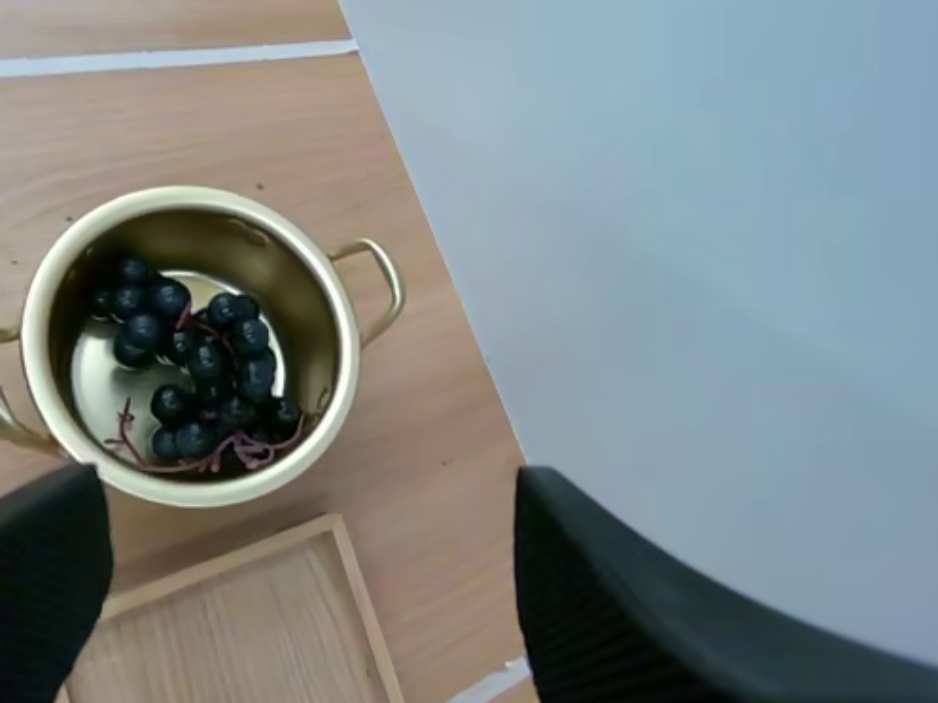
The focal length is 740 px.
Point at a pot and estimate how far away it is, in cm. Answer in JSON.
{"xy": [214, 240], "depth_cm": 41.8}
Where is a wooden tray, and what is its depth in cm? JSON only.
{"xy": [258, 647], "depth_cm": 38.1}
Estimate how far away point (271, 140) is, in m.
0.507
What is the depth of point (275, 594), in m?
0.394
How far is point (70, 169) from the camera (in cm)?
43.9
